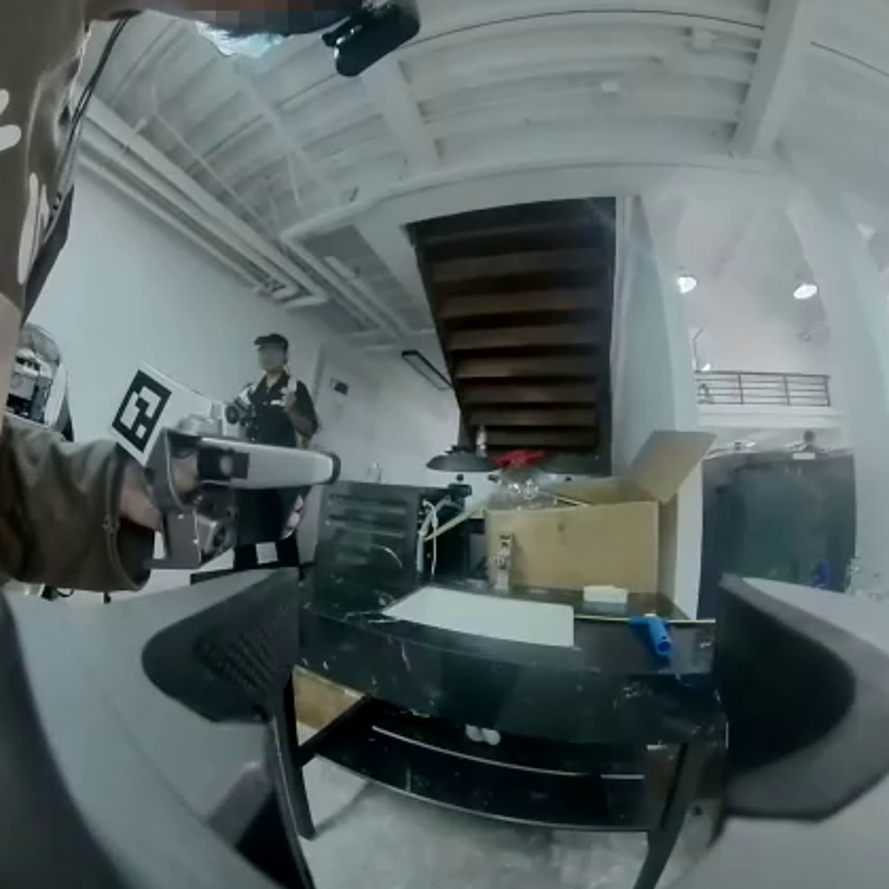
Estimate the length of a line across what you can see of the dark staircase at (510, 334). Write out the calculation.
Physical size ≈ 131.3 cm
Opposite edges: (437, 334), (610, 334)
Size in pixels = 610 − 437 = 173 px
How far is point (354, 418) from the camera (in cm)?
333.1
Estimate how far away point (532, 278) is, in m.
2.053
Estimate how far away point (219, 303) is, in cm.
182.4
